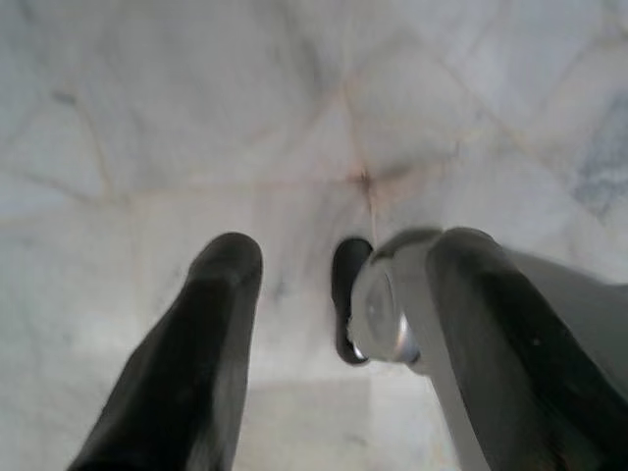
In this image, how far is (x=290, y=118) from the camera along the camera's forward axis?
606 millimetres

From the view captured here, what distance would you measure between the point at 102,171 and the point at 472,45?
0.604m

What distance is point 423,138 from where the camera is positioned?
2.034 feet

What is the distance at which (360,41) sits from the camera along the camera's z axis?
604 millimetres

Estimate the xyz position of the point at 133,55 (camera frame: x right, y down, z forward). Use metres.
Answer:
(-0.270, -0.273, 0.584)

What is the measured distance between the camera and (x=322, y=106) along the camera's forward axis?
608 millimetres

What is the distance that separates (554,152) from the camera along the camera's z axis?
2.084 feet

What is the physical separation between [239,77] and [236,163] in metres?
0.131

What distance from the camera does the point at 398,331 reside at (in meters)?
0.318

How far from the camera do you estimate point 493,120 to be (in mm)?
625

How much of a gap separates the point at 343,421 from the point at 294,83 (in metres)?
0.542

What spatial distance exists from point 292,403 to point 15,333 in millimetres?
444

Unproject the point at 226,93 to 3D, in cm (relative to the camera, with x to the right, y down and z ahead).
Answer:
(-13.4, -21.9, 59.7)

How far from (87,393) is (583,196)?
858 millimetres

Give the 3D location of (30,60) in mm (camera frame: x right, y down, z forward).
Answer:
(-418, -262, 576)

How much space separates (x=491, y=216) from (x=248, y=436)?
527 millimetres

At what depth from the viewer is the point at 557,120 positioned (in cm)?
63.2

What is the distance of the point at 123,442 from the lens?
7.7cm
